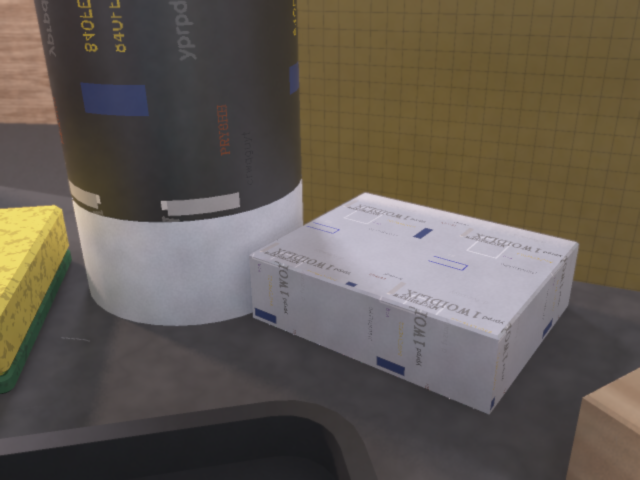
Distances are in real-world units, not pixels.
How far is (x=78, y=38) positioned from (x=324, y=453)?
0.14 m

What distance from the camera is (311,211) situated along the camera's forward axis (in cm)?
68.9

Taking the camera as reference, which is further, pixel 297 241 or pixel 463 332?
pixel 297 241

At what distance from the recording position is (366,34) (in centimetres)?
58.8

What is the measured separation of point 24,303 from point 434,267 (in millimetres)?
135

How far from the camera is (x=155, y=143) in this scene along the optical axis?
19.3cm

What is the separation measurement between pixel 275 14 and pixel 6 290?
121mm

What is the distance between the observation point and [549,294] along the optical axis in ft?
0.66

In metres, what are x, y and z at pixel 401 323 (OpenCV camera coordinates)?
(0.024, 0.025, 0.183)

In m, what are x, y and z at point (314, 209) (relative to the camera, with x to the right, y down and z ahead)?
(-0.006, -0.034, 0.687)

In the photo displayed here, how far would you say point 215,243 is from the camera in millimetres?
211

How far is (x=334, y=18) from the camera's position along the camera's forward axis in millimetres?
594

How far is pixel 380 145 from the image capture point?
2.055ft

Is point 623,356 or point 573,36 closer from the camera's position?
point 623,356

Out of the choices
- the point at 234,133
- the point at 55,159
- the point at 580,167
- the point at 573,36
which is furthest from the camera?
the point at 55,159

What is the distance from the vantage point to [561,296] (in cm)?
21.5

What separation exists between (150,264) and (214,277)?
0.02 metres
